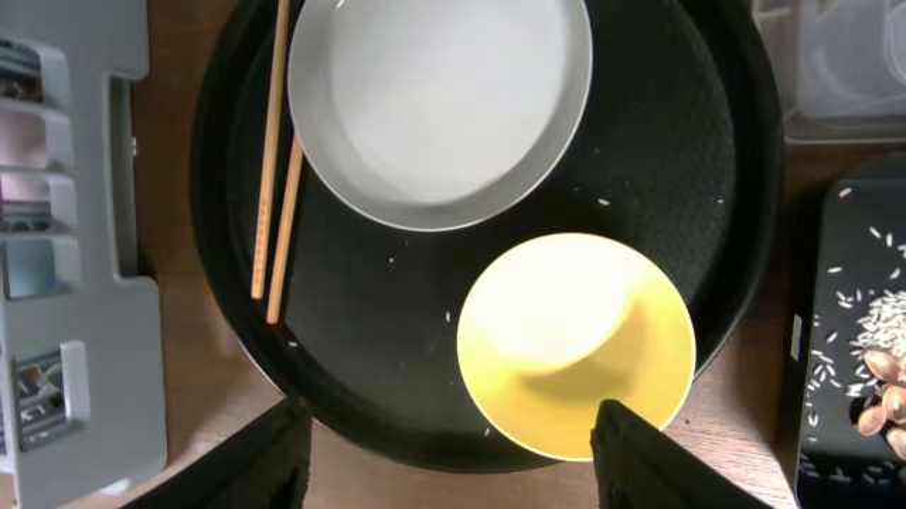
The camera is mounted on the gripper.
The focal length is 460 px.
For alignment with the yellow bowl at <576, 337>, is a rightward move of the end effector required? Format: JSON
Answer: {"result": true}
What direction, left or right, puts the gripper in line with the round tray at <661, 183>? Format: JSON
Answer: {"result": "right"}
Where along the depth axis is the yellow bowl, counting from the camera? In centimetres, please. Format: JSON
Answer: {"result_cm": 27.9}
